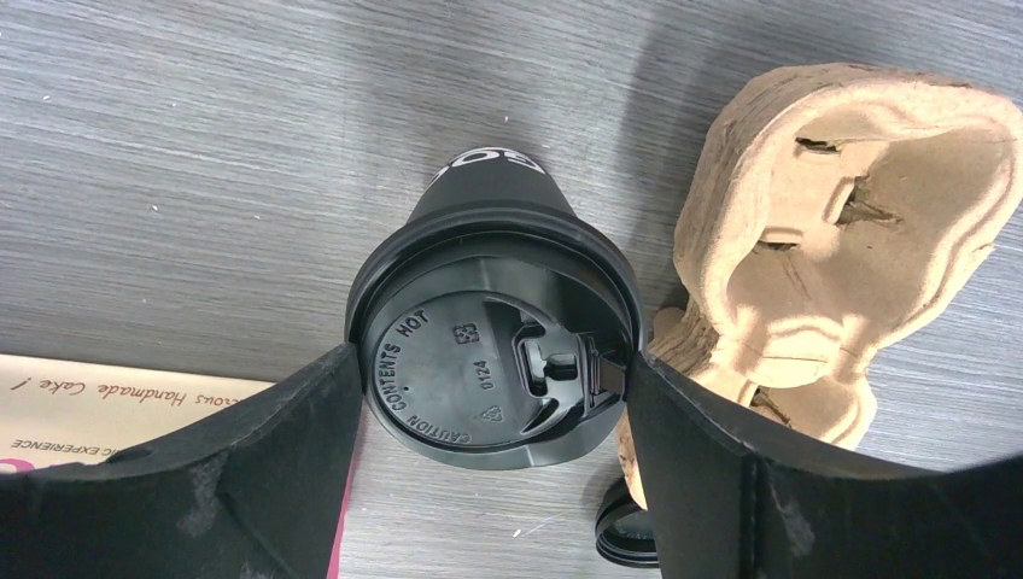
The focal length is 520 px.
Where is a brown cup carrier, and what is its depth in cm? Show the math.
Location: (858, 187)
Edge pixels: (696, 171), (957, 289)
Size in pixels = √((957 − 696)² + (289 − 171)²) = 286 px
Physical size ≈ 11.0 cm
Depth = focal length × physical size / size in pixels = 520 × 11.0 / 286 = 20.0 cm
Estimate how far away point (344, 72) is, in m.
0.211
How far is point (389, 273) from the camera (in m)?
0.136
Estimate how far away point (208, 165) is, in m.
0.227
